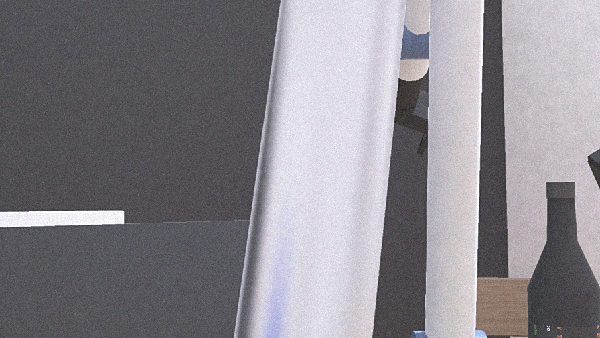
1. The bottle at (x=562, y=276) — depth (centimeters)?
79.7 cm
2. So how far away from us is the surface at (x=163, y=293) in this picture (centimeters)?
90.5 cm
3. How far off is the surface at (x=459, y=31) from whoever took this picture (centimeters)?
66.0 cm
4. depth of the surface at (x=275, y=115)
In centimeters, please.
25.8 cm
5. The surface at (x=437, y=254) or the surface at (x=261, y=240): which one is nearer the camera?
the surface at (x=261, y=240)
